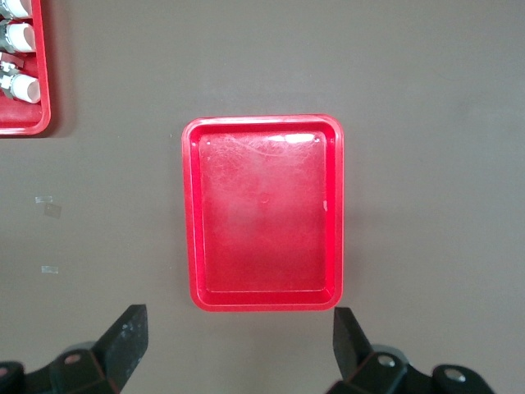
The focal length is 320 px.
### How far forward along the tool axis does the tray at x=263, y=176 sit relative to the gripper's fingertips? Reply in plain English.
The approach depth from the fingertips to the tray at x=263, y=176 is about 39.7 centimetres.

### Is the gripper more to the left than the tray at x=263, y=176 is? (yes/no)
yes

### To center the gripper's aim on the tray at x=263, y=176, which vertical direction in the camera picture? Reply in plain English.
In image space, the end effector points at the tray at x=263, y=176 after moving up.

